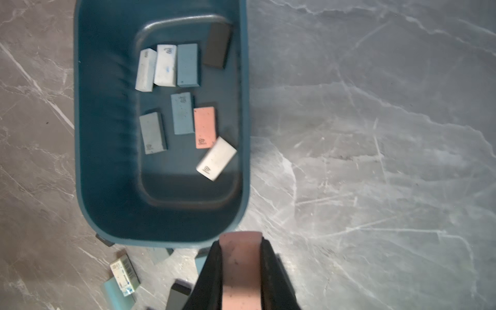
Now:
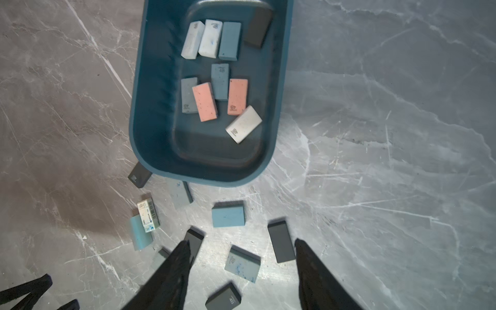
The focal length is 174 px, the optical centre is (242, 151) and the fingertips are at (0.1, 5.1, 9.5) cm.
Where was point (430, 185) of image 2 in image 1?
[432, 195]
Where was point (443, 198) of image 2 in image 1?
[448, 208]
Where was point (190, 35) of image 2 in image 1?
[142, 65]
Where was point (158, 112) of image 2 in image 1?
[115, 160]
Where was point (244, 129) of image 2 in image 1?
[217, 164]
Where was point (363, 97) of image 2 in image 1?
[345, 107]
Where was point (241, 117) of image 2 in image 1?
[212, 151]
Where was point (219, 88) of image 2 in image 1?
[183, 120]
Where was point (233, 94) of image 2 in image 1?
[200, 125]
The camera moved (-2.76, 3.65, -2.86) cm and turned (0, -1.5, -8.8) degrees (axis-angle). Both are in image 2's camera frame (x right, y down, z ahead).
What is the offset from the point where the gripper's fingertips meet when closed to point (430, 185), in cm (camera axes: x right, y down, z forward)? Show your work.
Same point in image 1: (432, 195)
Lens distortion: small
With the camera's turn undone = (432, 195) rotated by (0, 1.5, 8.8) degrees = (433, 226)
Shift in y = 226 − 185 = 41 px
Pixels from centre = 226 − 151 = 75 px
Depth = (focal length × move down − pixels from centre × move ahead) / shift = (174 × 3.65 − 75 × (-2.86)) / 41 = (635.1 − (-214.5)) / 41 = 849.6 / 41 = 20.7 cm
Right of the camera ≈ 22.5 cm
Down from the camera ≈ 3.8 cm
From the fingertips = (right, down, depth) − fingertips = (22.5, 3.8, 20.7) − (0.1, 5.1, 9.5) = (22.4, -1.3, 11.2) cm
Between the fingers? no
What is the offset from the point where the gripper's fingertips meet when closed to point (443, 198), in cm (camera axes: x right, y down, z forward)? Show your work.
Same point in image 1: (448, 208)
Lens distortion: small
With the camera's turn undone = (448, 208) rotated by (0, 1.5, 8.8) degrees = (448, 242)
Shift in y = 242 − 198 = 44 px
Pixels from centre = 242 − 151 = 91 px
Depth = (focal length × move down − pixels from centre × move ahead) / shift = (174 × 3.65 − 91 × (-2.86)) / 44 = (635.1 − (-260.26)) / 44 = 895.36 / 44 = 20.3 cm
Right of the camera ≈ 23.5 cm
Down from the camera ≈ 5.2 cm
From the fingertips = (right, down, depth) − fingertips = (23.5, 5.2, 20.3) − (0.1, 5.1, 9.5) = (23.4, 0.1, 10.8) cm
Between the fingers? no
